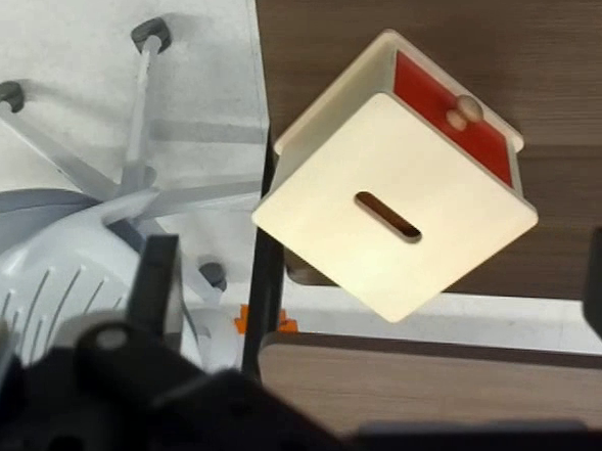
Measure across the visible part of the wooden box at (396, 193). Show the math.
True span: about 18.6 cm
Opposite edges: (326, 278), (476, 98)
Apparent span = sqrt((476 - 326)^2 + (278 - 98)^2) = 234 px
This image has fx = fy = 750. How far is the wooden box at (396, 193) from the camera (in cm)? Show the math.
Distance = focal length * true span / apparent span = 750 * 18.6 / 234 = 59.6 cm
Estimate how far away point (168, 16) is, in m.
1.496
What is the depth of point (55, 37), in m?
1.585
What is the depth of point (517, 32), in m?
0.580
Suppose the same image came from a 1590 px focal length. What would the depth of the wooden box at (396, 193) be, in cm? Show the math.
Distance = focal length * true span / apparent span = 1590 * 18.6 / 234 = 126.4 cm
